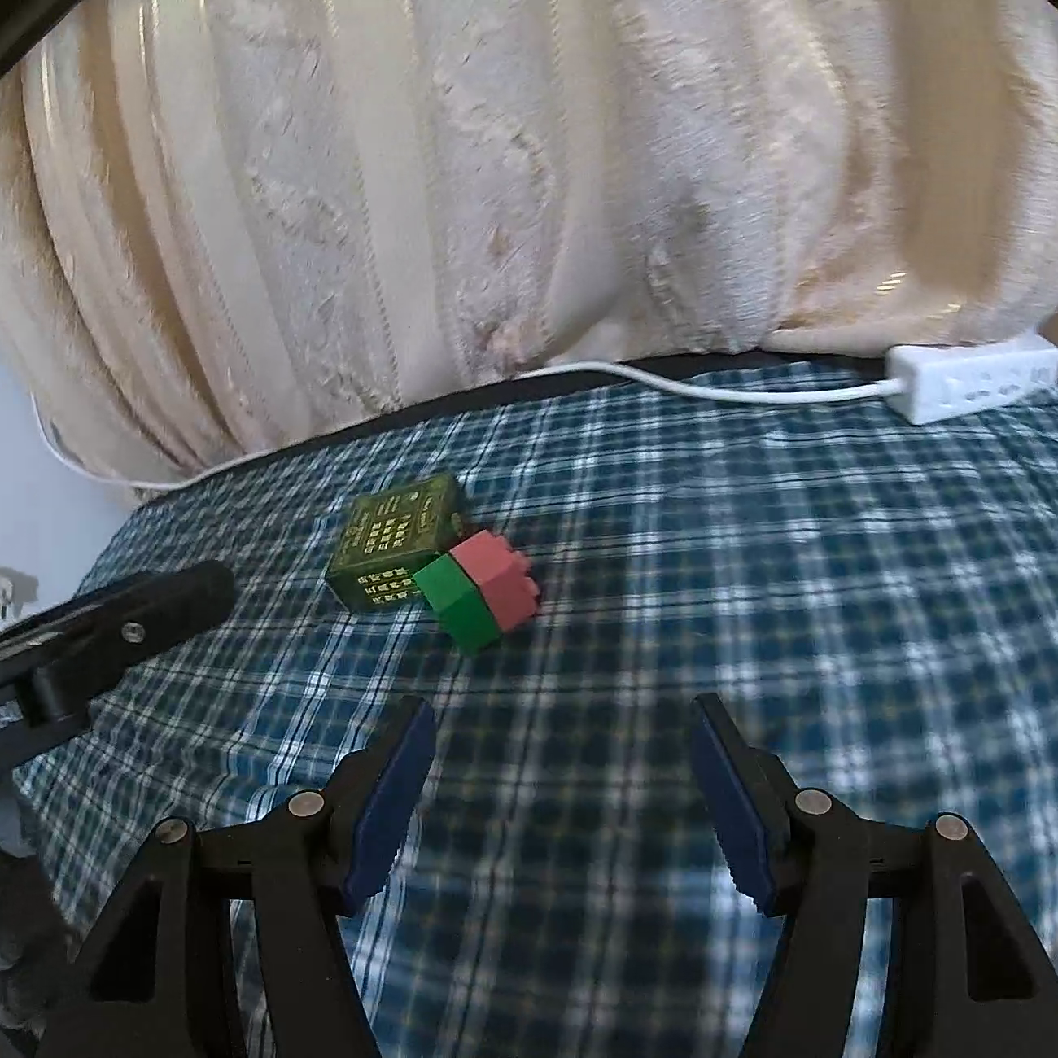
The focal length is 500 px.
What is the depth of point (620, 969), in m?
0.11
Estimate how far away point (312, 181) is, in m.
0.27
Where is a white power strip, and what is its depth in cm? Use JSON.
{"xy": [942, 380], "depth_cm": 23.0}
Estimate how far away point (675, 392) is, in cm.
32.6
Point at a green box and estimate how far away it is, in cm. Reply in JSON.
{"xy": [395, 531], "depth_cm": 24.4}
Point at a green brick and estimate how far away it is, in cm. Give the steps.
Position in the image: (448, 589)
Endpoints: (432, 561), (483, 647)
Apparent size = √((483 - 432)² + (647 - 561)²) = 100 px
True size ≈ 4.4 cm
Depth = focal length · true size / apparent size = 500 · 4.4 / 100 = 22.0 cm
